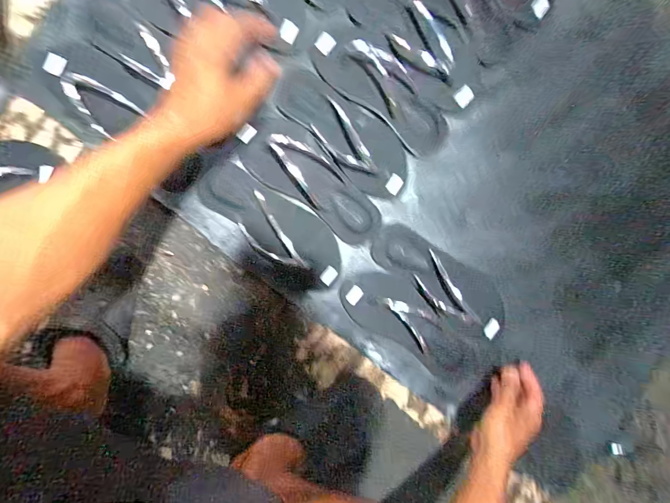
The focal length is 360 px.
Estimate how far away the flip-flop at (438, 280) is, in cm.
54.4
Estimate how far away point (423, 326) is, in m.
0.543
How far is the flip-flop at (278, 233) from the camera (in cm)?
53.1
